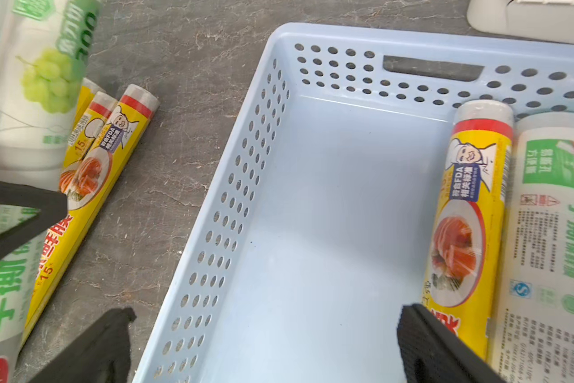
direction to move the yellow roll @ 462,234 to reach the green grape label @ 38,62, left or right: left
Vertical direction in the photo, the green grape label @ 38,62 to the yellow roll @ 462,234: down.
